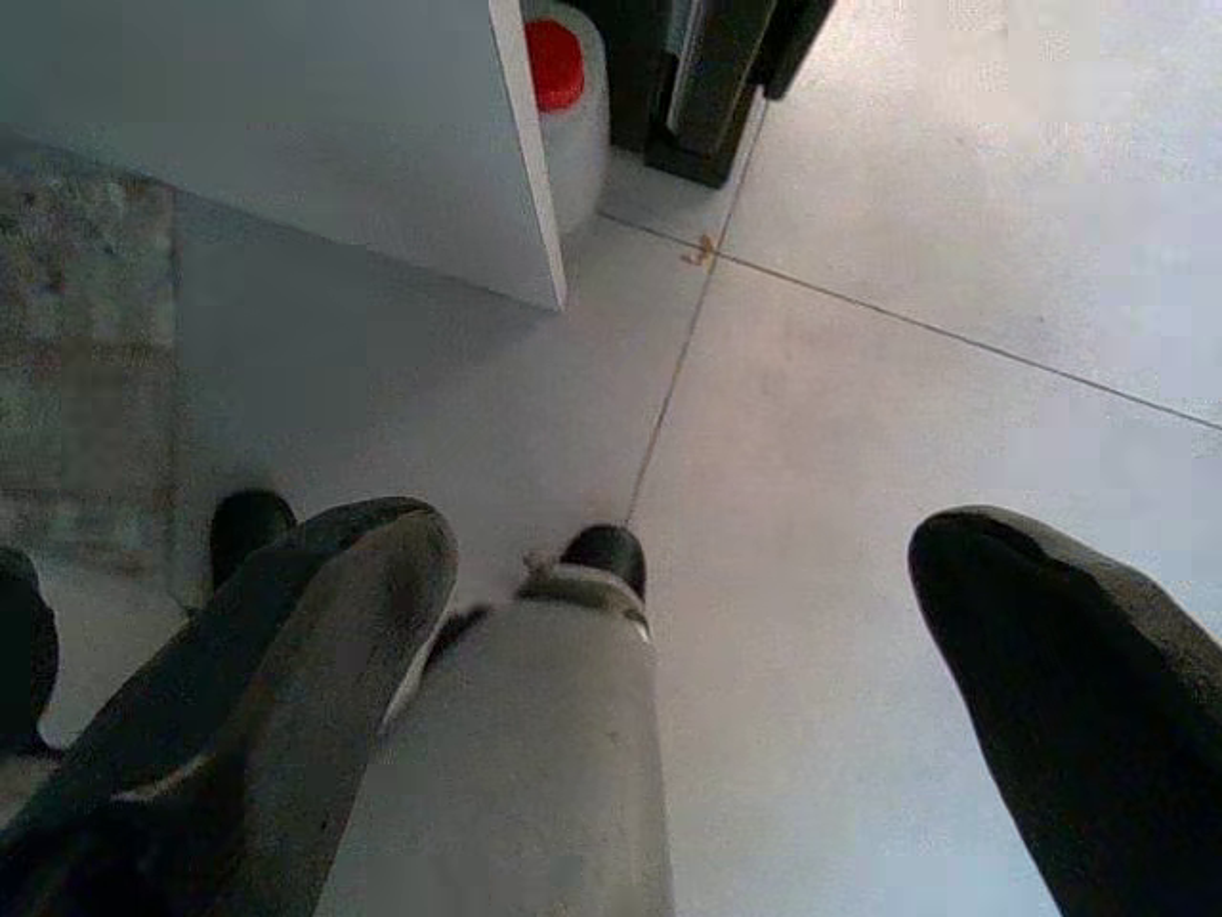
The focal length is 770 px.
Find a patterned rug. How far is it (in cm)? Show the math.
Pixel: (86, 230)
Edge pixels: (87, 165), (87, 560)
Span in pixels = 560 − 165 = 395 px
Physical span ≈ 32.3 cm
Distance = focal length × physical span ÷ span in pixels = 770 × 32.3 ÷ 395 = 63.0 cm
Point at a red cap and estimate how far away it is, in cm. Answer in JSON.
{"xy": [558, 71], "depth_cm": 37.5}
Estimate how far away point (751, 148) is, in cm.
62.6
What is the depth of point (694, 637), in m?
0.63
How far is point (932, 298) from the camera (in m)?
0.62
